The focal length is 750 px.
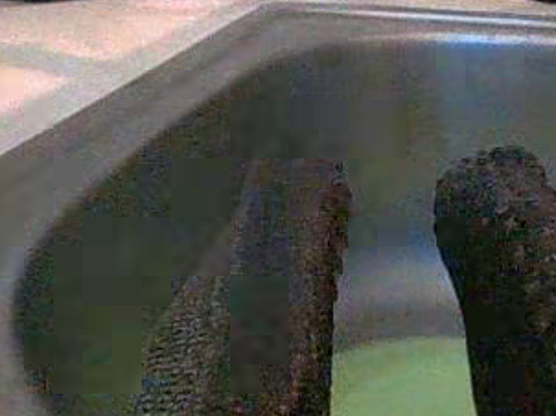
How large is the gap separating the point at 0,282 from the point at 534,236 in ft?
0.566

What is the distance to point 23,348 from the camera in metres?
0.198

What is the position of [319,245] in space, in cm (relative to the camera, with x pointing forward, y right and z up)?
(7.8, 0.4, -0.4)

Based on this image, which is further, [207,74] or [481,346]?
[207,74]

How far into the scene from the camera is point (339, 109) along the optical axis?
42.8cm

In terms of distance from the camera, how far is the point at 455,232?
96 mm

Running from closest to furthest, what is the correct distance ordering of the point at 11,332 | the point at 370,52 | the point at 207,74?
the point at 11,332, the point at 207,74, the point at 370,52

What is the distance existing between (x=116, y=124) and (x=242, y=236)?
0.780ft

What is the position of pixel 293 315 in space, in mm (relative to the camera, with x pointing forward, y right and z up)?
(68, 2, -9)

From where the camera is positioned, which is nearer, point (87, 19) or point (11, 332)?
point (11, 332)

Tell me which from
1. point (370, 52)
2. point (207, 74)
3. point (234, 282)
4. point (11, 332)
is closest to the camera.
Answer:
point (234, 282)

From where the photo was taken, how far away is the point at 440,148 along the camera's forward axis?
44.7 centimetres

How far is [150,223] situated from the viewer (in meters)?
0.301

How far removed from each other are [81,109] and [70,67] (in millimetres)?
75

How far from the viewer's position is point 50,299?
9.16 inches

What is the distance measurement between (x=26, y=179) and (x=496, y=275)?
21.0 centimetres

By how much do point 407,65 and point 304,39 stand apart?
0.209 ft

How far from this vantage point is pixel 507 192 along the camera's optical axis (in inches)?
3.39

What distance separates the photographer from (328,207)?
88 mm

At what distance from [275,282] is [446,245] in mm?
37

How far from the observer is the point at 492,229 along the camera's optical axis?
8.4 cm

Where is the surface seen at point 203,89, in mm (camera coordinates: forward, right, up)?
(355, -36, 58)

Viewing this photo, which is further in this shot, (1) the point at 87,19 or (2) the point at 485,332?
(1) the point at 87,19
